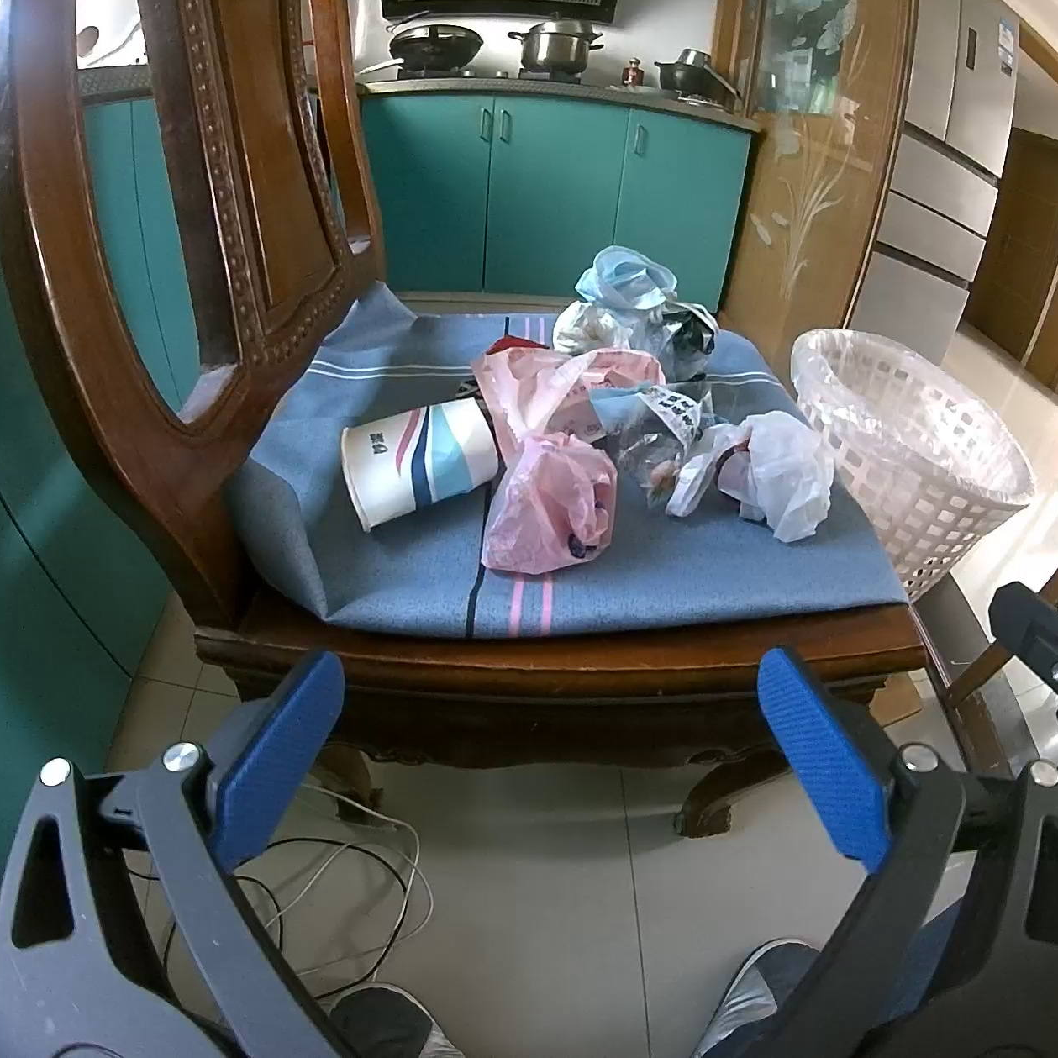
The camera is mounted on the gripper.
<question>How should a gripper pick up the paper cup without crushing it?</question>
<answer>Grip its sides gently.</answer>
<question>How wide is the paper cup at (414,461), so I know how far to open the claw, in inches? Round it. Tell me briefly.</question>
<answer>About 3 inches.</answer>
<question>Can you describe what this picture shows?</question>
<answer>A gripper with blue pads faces a wooden chair whose cloth-covered seat holds a paper cup and crumpled plastic bags, with a lined white basket beside it and a kitchen with green cabinets behind.</answer>
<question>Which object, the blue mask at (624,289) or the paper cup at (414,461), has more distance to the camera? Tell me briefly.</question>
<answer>the blue mask</answer>
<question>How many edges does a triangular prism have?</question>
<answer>A triangular prism has nine edges.</answer>
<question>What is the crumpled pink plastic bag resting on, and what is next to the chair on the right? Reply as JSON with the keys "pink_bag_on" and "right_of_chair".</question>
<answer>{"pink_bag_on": "blue cloth on the chair seat", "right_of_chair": "white basket with a clear plastic liner"}</answer>
